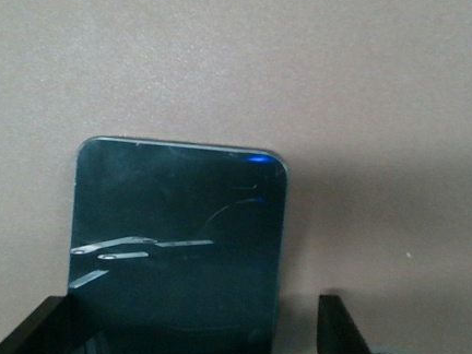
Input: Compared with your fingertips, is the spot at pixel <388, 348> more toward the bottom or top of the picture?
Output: Bottom.
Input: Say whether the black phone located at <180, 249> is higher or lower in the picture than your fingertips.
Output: Higher.
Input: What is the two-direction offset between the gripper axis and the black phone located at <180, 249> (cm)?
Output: 0.5cm left, 2.8cm up.
